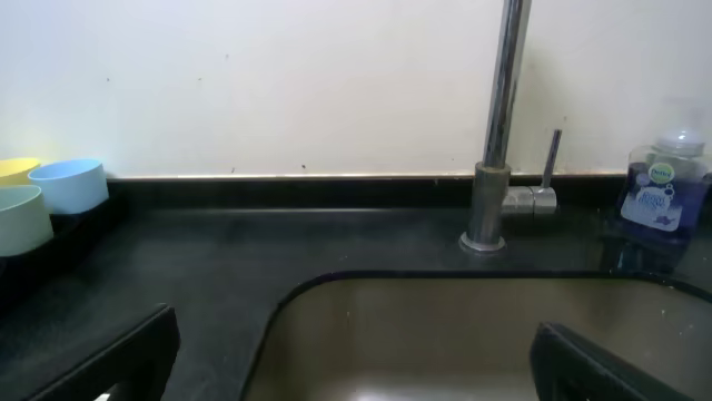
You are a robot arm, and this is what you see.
Query: how far away is the spot at pixel (172, 359) from the camera in this shot
Result: Its depth is about 95mm.
Query: Out of the faucet seen at (502, 123) and the pale wall seen at (278, 77), which is closer in?
Result: The faucet is closest.
Query: How do the blue soap bottle seen at (664, 195) and the spot at pixel (115, 187) compare, which is closer to the camera?
Result: The blue soap bottle seen at (664, 195) is closest.
